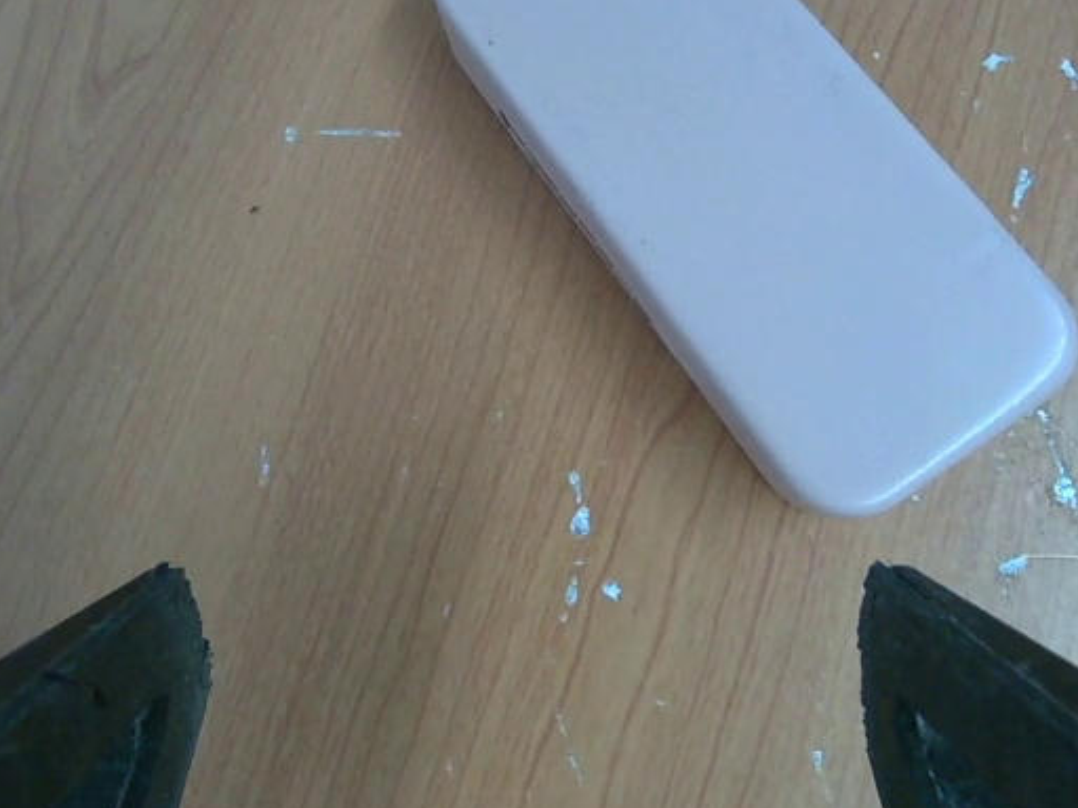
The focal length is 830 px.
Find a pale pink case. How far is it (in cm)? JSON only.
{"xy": [847, 304], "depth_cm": 16.7}
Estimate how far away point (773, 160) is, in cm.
17.7
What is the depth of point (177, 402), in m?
0.212
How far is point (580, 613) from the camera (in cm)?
18.9
